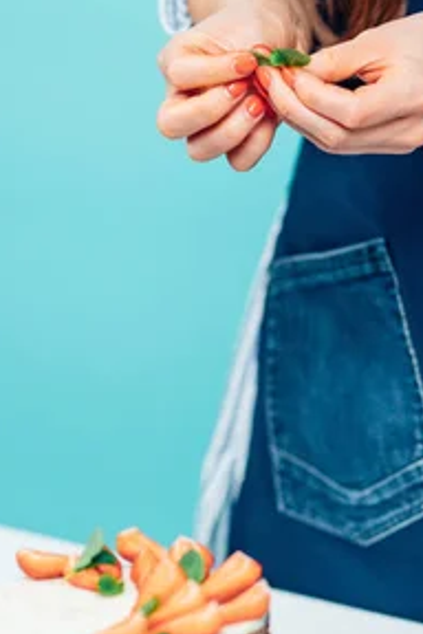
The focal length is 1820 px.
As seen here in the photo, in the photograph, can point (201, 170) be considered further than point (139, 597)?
Yes

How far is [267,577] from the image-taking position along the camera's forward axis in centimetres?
177

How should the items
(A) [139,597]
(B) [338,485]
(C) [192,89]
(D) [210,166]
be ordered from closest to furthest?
(A) [139,597] → (C) [192,89] → (B) [338,485] → (D) [210,166]

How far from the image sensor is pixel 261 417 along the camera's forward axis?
1771 mm

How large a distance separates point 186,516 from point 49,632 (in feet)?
7.56

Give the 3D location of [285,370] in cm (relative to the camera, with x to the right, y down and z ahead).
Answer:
(7, 5, 174)

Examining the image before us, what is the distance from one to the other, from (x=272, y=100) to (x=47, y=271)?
199cm

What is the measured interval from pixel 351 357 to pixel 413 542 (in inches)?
7.0

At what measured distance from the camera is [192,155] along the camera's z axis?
4.63ft

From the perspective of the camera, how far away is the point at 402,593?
1.67 meters

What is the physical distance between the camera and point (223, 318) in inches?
122

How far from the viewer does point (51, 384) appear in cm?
336

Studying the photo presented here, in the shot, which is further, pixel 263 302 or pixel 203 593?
pixel 263 302

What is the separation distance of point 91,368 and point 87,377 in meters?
0.02

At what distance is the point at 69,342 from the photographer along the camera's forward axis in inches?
131

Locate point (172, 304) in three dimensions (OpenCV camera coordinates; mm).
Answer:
(-67, -21, 3150)

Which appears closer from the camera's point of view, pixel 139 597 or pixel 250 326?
pixel 139 597

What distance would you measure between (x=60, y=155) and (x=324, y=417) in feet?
5.39

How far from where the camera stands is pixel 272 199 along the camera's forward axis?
2.98 metres

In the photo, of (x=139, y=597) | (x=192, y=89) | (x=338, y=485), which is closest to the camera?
(x=139, y=597)

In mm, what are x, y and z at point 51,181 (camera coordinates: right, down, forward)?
(-287, -244, 3280)

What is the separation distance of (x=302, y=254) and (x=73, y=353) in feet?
5.41

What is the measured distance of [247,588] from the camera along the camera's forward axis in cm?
95
